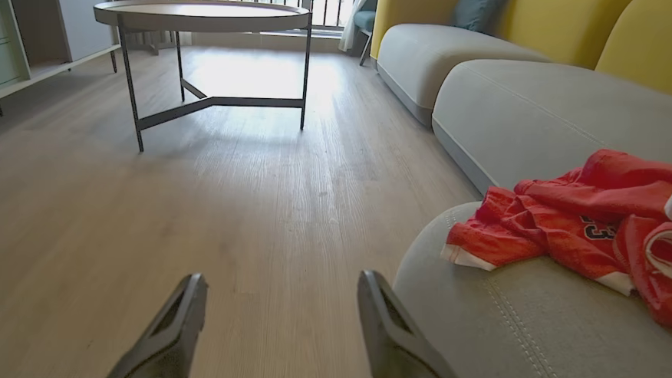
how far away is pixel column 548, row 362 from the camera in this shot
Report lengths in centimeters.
29.7 centimeters
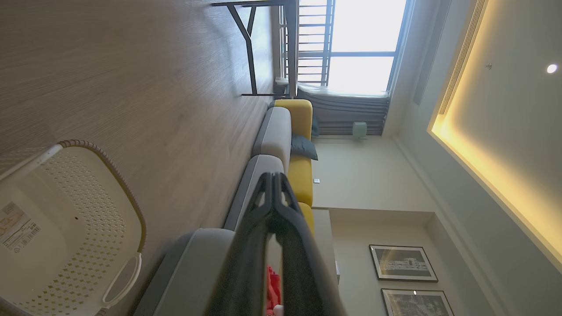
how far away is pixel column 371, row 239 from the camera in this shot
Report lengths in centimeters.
262.2 centimeters
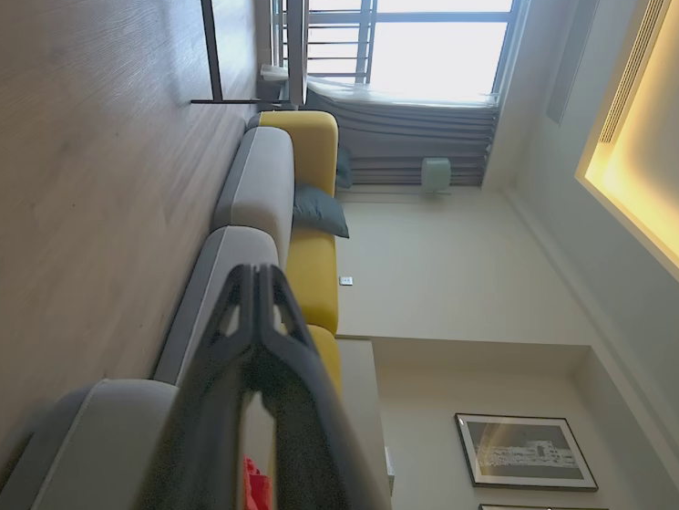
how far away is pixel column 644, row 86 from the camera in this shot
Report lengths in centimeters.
274.8 centimeters
